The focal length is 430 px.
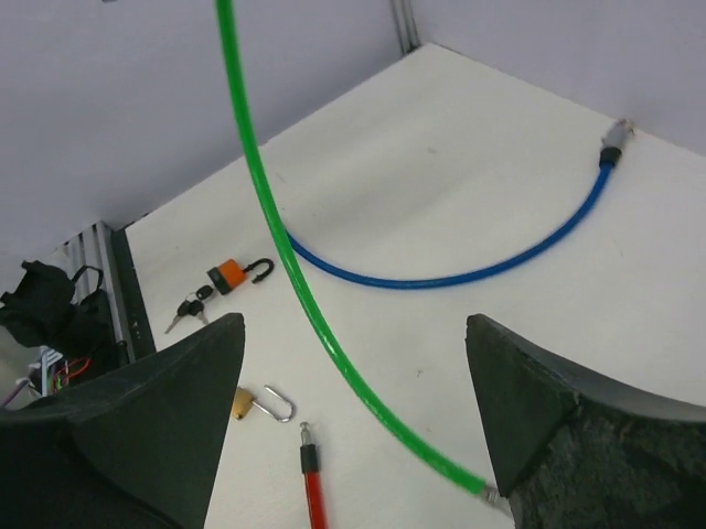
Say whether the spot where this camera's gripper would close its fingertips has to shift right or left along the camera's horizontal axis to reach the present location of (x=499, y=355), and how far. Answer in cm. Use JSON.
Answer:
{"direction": "right", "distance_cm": 3.9}

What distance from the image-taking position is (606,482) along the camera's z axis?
6.6 cm

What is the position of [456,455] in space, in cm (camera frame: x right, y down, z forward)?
(9.1, 17.2, 39.6)

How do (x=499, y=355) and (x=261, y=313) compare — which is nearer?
(x=499, y=355)

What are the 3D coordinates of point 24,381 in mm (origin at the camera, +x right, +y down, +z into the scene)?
(-481, 163, 618)

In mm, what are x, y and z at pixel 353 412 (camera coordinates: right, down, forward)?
(-4, 149, 449)

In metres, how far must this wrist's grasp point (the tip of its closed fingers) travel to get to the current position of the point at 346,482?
0.319

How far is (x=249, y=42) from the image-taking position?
2.534ft

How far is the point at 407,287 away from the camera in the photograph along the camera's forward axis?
51.8 cm

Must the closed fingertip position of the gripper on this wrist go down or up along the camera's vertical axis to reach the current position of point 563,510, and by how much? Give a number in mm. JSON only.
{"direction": "down", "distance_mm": 27}

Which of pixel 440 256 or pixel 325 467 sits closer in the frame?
pixel 325 467

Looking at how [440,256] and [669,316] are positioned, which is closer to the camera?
[669,316]

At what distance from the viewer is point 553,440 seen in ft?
0.273

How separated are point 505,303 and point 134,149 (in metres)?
0.699

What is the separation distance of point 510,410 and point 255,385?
0.439 m

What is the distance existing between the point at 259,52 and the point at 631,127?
0.624 meters

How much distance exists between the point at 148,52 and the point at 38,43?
0.488ft

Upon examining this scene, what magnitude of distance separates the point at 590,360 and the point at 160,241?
65.9 cm

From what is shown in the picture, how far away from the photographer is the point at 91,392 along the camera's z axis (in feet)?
0.261

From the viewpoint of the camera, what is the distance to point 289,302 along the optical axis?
0.566 meters

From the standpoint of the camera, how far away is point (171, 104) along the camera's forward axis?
0.770 metres

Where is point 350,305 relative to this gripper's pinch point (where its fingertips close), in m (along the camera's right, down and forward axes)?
(-0.008, 0.026, 0.384)

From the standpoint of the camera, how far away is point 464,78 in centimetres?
75.3

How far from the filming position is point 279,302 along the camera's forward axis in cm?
57.1

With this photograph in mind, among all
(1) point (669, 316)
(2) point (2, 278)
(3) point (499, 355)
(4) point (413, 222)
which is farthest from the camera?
(2) point (2, 278)

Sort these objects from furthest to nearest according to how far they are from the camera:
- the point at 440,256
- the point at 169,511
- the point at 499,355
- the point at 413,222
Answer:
the point at 413,222 > the point at 440,256 > the point at 499,355 > the point at 169,511

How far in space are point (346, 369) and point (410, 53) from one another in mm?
745
